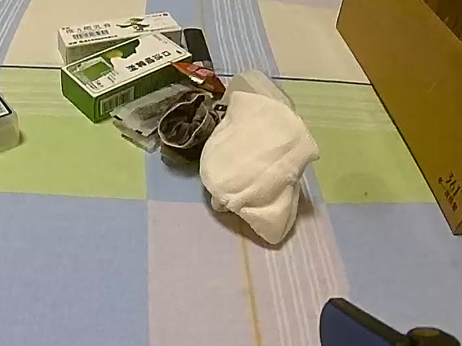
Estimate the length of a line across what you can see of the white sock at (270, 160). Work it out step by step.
Real size ≈ 7.6 cm
Edge pixels: (209, 135), (304, 175)
Size in pixels = √((304 - 209)² + (175 - 135)²) = 103 px
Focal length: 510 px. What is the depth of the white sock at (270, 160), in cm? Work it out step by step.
Distance from the camera = focal length × real size / size in pixels = 510 × 7.6 / 103 = 37.6 cm
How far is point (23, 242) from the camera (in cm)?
35.3
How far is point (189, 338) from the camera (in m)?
0.31
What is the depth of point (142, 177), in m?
0.41
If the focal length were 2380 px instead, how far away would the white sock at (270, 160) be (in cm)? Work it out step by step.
Distance from the camera = focal length × real size / size in pixels = 2380 × 7.6 / 103 = 175.6 cm
